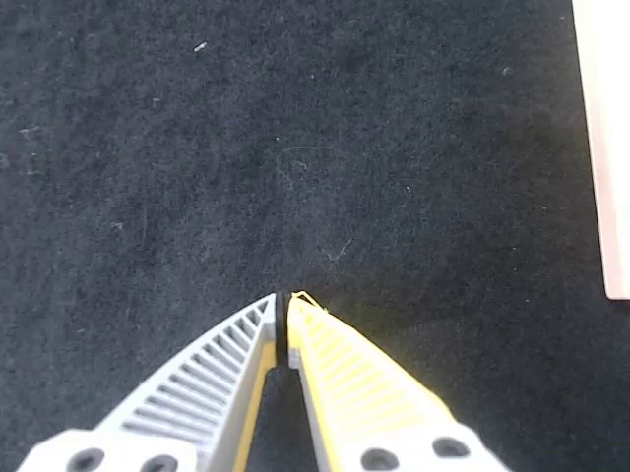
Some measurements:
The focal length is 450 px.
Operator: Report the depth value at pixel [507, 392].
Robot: Roughly 13.6 centimetres.
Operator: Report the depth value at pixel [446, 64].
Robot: Roughly 14.8 centimetres.
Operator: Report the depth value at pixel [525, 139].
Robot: Roughly 14.5 centimetres.
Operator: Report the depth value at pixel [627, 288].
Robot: Roughly 13.4 centimetres.
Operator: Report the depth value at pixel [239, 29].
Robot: Roughly 15.0 centimetres.
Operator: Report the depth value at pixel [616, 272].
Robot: Roughly 13.6 centimetres.
